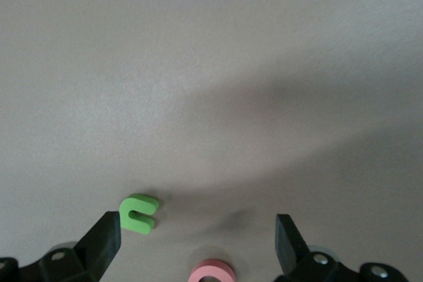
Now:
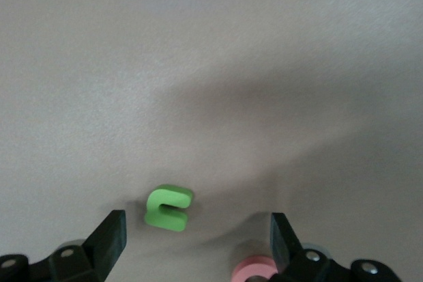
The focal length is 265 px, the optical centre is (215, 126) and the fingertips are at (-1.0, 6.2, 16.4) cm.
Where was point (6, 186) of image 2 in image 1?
[3, 186]
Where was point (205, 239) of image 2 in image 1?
[169, 241]
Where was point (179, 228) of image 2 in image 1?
[145, 231]
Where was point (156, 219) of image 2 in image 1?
[127, 222]
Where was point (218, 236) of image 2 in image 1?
[183, 238]
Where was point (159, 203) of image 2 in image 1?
[129, 209]
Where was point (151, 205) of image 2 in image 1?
[123, 211]
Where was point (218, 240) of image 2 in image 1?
[182, 242]
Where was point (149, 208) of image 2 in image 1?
[121, 213]
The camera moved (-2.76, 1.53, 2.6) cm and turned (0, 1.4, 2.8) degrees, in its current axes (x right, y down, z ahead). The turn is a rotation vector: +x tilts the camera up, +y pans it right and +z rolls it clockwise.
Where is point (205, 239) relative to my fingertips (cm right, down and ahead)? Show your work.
Match in image 1: (169, 241)
Lens distortion: small
Corrected for the turn = (169, 241) rotated by (0, -1.4, -2.8) degrees = (168, 244)
Parallax in x = 168 - 205 = -37 px
Pixels from centre = 168 - 215 = -47 px
Depth = (focal length × move right - pixels from centre × move ahead) / parallax = (265 × (-2.76) - (-47) × 2.6) / (-37) = (-731.4 - (-122.2)) / (-37) = -609.2 / (-37) = 16.5 cm
Right of the camera = (x - centre x) × depth / focal length = (205 - 215) × 16.5 / 265 = -0.6 cm
Down from the camera = (y - centre y) × depth / focal length = (239 - 126) × 16.5 / 265 = 7.0 cm
From the fingertips = (right, down, depth) - fingertips = (-0.6, 7.0, 16.5) - (-1.0, 6.2, 16.4) = (0.4, 0.8, 0.1) cm
If I closed now, would that point be between the fingertips? yes
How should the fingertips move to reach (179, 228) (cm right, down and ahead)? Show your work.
Match in image 1: (145, 231)
Lens distortion: small
Corrected for the turn = (145, 231) rotated by (0, -1.4, -2.8) degrees = (143, 235)
Parallax in x = 143 - 179 = -36 px
Pixels from centre = 143 - 215 = -72 px
Depth = (focal length × move right - pixels from centre × move ahead) / parallax = (265 × (-2.76) - (-72) × 2.6) / (-36) = (-731.4 - (-187.2)) / (-36) = -544.2 / (-36) = 15.1 cm
Right of the camera = (x - centre x) × depth / focal length = (179 - 215) × 15.1 / 265 = -2.1 cm
Down from the camera = (y - centre y) × depth / focal length = (228 - 126) × 15.1 / 265 = 5.8 cm
From the fingertips = (right, down, depth) - fingertips = (-2.1, 5.8, 15.1) - (-1.0, 6.2, 16.4) = (-1.1, -0.4, -1.3) cm
If I closed now, would that point be between the fingertips? yes
